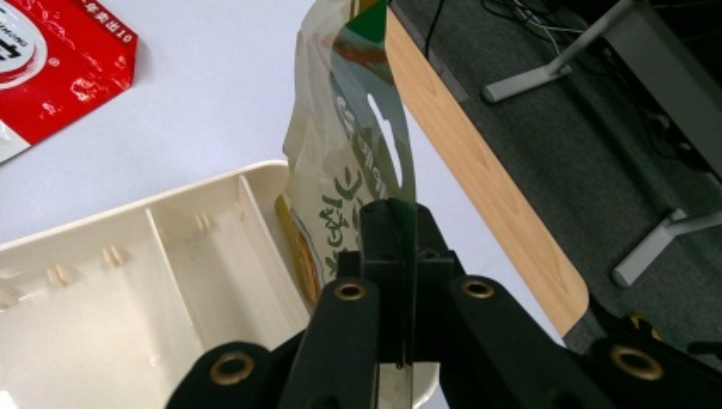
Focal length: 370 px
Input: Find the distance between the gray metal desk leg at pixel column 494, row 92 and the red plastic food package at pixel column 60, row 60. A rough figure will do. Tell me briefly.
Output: About 1341 millimeters apart.
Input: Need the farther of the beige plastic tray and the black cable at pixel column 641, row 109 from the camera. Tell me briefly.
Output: The black cable is the more distant one.
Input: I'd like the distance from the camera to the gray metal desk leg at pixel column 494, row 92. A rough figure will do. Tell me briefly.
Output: About 1350 millimeters from the camera.
